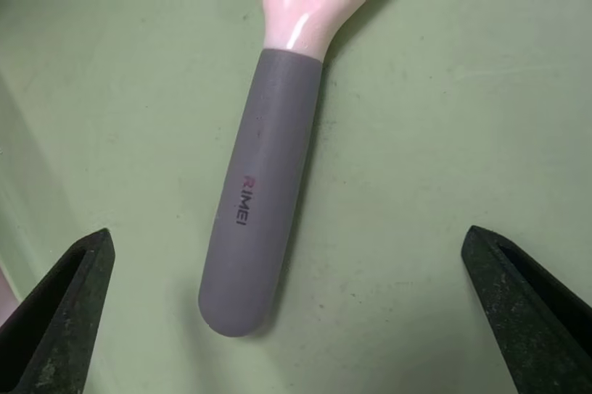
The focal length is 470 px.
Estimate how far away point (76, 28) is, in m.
0.169
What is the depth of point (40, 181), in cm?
19.3
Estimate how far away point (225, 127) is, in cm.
15.1
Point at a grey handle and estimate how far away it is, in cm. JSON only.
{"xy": [250, 232], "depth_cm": 13.2}
